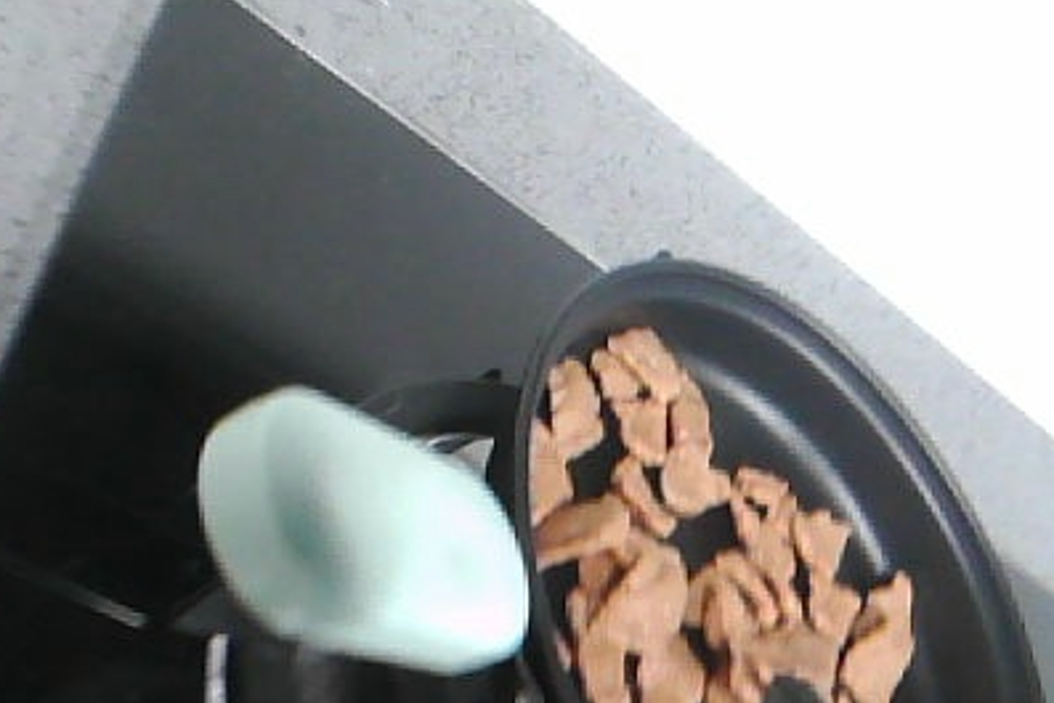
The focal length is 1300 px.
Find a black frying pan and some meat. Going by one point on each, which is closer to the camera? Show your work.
Black frying pan: at (800, 409), depth: about 32.8 cm
Meat: at (627, 481), depth: about 27.5 cm
Depths: 27.5 < 32.8
Closer: meat
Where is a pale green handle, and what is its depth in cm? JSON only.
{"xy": [357, 542], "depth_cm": 16.0}
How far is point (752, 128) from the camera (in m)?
0.496
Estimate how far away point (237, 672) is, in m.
0.268
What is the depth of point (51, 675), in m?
0.254
